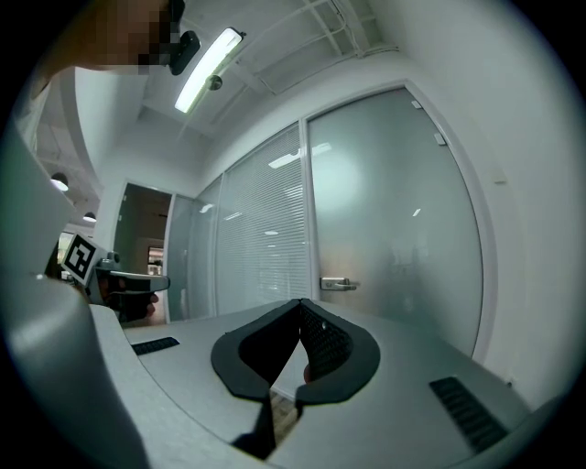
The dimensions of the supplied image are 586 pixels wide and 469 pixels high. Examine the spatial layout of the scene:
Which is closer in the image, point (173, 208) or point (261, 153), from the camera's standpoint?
point (261, 153)

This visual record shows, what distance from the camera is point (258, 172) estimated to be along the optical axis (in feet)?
3.869

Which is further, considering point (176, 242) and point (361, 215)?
point (176, 242)

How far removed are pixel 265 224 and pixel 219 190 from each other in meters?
1.021

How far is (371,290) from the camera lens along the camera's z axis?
0.611m

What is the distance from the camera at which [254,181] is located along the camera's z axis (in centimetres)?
119.3

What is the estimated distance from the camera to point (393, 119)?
2.081 feet

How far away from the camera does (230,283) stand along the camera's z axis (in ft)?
3.855

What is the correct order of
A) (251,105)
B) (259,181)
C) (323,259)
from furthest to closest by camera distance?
(251,105)
(259,181)
(323,259)

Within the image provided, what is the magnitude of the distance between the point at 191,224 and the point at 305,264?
7.046 ft

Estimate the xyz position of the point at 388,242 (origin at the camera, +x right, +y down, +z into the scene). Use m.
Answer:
(0.450, 0.052, 0.603)

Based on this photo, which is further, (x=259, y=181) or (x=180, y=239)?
(x=180, y=239)

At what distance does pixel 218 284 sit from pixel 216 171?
151.3 centimetres

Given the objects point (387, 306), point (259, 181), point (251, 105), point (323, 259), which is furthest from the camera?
point (251, 105)

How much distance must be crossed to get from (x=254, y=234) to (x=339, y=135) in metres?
0.976

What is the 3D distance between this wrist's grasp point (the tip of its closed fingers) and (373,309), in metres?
0.704

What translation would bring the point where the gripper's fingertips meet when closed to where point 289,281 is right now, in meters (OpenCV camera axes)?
(-0.035, 0.264, 0.738)

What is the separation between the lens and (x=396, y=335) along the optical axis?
0.497 metres

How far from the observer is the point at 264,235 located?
1.016 meters

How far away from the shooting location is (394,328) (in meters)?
0.511

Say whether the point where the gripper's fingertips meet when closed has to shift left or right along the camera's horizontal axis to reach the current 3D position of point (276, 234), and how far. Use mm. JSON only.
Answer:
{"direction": "left", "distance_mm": 136}

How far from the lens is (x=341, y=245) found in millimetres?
731

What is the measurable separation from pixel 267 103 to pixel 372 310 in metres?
2.308

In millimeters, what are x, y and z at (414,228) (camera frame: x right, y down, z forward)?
(561, -14, 543)

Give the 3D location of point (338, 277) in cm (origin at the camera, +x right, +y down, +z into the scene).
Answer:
(22.8, 24.8, 71.6)

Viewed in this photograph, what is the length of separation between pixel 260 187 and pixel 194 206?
5.563ft

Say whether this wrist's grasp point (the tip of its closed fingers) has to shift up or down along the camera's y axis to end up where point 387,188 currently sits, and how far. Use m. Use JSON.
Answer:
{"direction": "up", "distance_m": 0.281}
